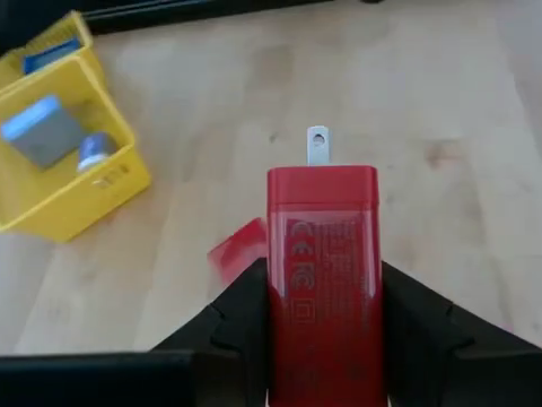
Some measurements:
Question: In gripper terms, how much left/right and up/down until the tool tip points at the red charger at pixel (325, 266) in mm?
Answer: Right: 0mm, up: 13mm

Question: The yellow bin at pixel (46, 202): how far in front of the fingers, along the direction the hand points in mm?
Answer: 141mm

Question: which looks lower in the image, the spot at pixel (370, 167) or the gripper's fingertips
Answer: The gripper's fingertips

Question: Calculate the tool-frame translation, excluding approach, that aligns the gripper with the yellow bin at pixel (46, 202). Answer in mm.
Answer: Left: 174mm, down: 28mm

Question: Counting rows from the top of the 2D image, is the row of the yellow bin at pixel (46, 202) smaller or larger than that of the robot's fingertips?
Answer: Smaller

